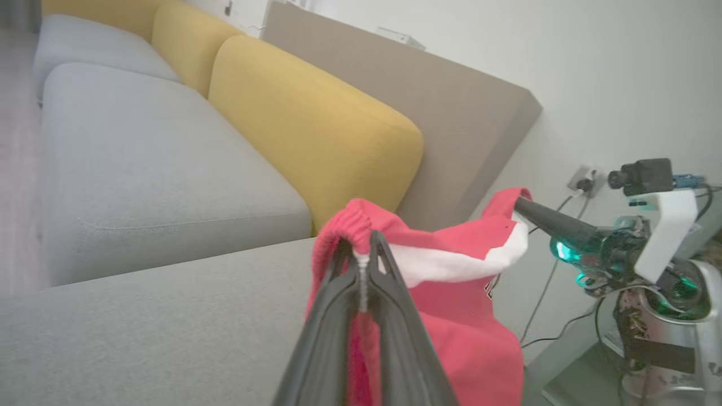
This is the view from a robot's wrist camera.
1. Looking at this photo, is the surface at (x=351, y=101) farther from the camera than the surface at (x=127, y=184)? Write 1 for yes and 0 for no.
1
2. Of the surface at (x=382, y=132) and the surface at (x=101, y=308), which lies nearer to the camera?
surface at (x=101, y=308)
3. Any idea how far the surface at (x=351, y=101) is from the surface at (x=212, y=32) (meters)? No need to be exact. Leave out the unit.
1.18
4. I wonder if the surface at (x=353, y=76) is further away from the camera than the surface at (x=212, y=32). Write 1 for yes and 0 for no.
0
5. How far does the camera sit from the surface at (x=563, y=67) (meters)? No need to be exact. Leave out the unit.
0.77
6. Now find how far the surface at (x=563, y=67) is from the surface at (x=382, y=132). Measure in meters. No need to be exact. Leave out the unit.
0.56
